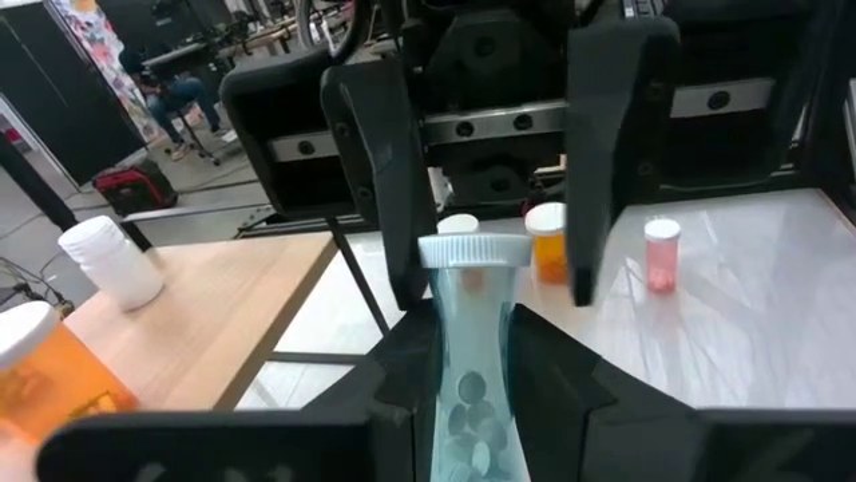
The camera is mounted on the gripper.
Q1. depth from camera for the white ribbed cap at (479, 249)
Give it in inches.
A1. around 3.8 in

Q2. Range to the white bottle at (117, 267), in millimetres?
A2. around 286 mm

